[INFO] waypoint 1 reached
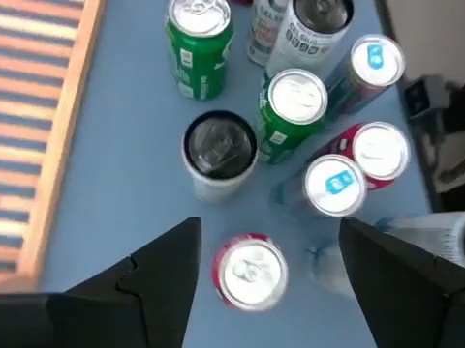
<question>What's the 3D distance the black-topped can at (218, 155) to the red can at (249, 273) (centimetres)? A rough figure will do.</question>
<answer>9</answer>
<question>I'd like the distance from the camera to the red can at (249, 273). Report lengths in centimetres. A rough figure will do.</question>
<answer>24</answer>
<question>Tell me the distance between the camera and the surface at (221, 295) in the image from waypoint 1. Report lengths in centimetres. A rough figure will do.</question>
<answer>25</answer>
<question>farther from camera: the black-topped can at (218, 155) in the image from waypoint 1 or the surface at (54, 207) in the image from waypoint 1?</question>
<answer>surface at (54, 207) in the image from waypoint 1</answer>
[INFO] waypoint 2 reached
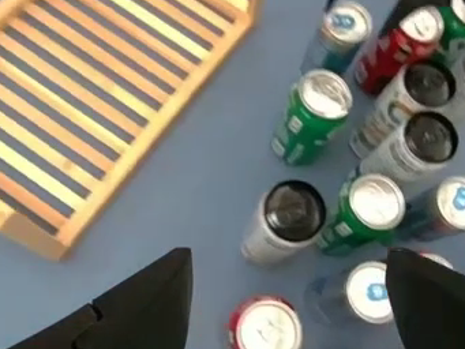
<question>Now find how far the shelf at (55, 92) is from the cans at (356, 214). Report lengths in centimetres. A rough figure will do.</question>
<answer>38</answer>
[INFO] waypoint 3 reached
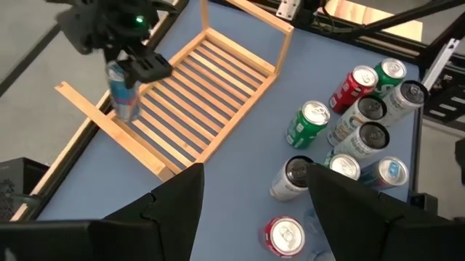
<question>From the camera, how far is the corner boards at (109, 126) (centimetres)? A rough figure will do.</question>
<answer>38</answer>
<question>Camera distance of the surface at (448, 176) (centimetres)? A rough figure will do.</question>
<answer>135</answer>
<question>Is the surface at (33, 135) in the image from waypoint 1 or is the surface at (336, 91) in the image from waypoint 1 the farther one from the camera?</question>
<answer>surface at (33, 135) in the image from waypoint 1</answer>
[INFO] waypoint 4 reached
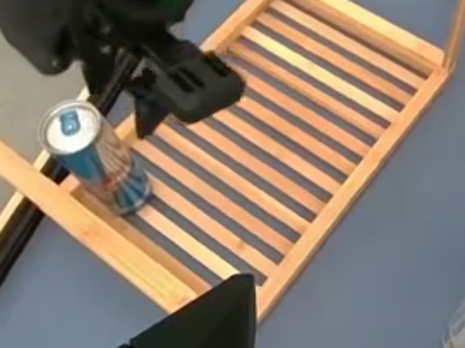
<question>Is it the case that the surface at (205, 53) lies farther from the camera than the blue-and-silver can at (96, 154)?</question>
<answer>No.</answer>
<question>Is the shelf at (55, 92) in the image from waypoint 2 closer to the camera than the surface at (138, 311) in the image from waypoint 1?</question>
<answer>No.</answer>
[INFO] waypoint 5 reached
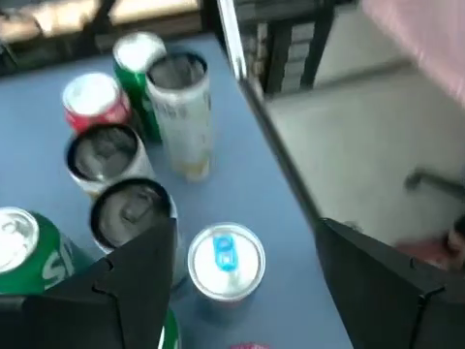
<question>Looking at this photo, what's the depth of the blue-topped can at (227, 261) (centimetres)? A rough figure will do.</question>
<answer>21</answer>
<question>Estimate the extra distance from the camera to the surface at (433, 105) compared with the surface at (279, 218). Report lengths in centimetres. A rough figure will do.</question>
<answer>118</answer>
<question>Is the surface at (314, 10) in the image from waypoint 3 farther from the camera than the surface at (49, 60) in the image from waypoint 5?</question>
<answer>Yes.</answer>
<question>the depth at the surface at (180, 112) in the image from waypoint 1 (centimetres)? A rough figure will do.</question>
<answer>39</answer>
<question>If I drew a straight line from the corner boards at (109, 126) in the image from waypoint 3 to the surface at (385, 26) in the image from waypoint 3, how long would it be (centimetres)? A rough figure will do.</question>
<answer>72</answer>
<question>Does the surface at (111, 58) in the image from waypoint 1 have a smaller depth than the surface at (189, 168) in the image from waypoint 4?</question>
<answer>Yes.</answer>
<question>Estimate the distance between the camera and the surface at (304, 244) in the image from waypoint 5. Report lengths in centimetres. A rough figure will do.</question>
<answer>35</answer>
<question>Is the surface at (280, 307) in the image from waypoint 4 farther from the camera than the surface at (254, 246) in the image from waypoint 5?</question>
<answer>Yes.</answer>
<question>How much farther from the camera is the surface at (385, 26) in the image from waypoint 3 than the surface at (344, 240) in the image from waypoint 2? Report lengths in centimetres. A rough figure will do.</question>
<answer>19</answer>
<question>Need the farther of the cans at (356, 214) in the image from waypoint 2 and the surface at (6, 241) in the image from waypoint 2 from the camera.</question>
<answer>surface at (6, 241) in the image from waypoint 2</answer>
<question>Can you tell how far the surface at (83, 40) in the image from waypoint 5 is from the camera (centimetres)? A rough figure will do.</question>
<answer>50</answer>
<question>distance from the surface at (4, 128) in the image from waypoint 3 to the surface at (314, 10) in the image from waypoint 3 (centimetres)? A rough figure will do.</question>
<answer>171</answer>
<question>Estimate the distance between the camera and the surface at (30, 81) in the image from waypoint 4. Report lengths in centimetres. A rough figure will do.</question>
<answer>174</answer>
